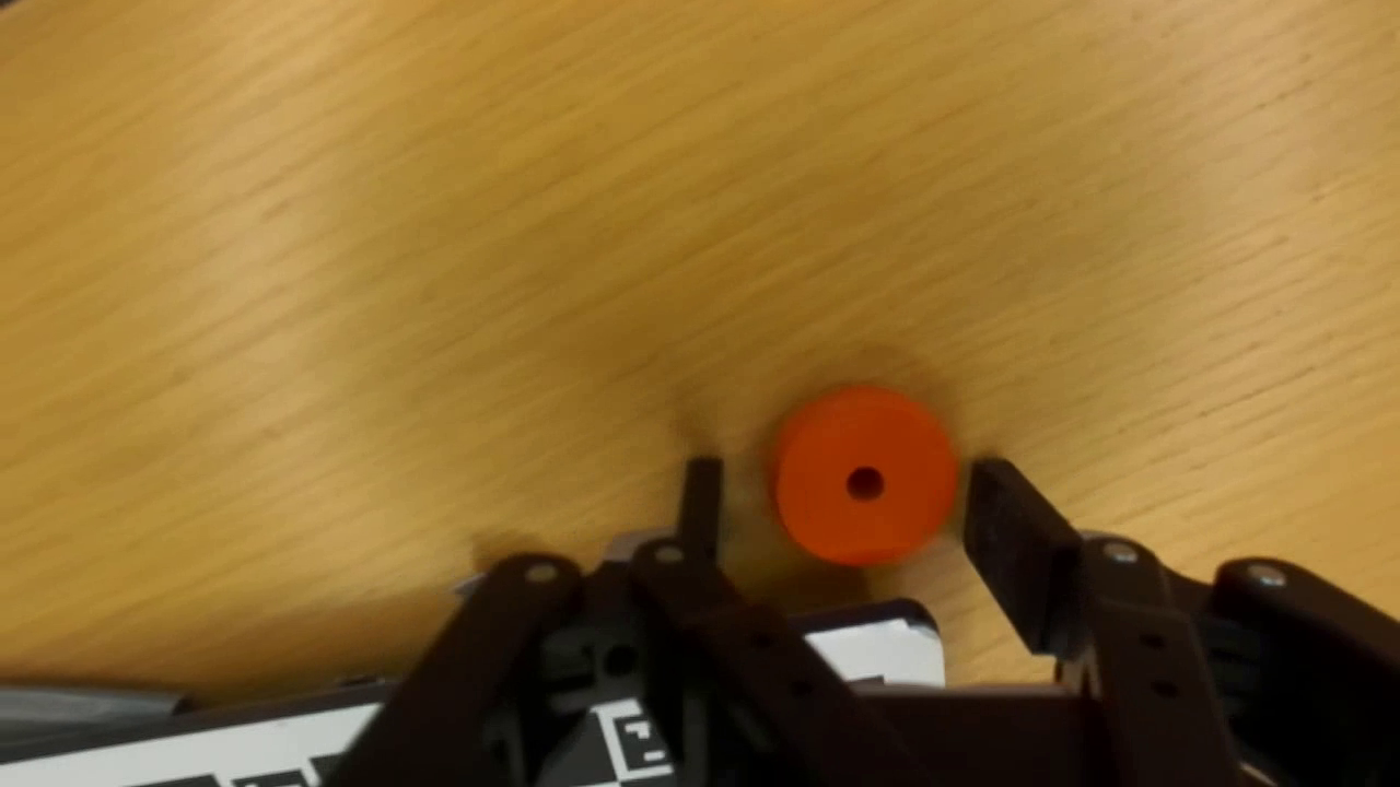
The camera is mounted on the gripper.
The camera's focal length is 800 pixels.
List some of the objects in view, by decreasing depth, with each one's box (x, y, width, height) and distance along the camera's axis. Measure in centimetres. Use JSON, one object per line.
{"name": "gray metal object", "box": [0, 686, 185, 59], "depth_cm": 17.6}
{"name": "orange round disc", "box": [772, 386, 186, 179], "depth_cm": 16.1}

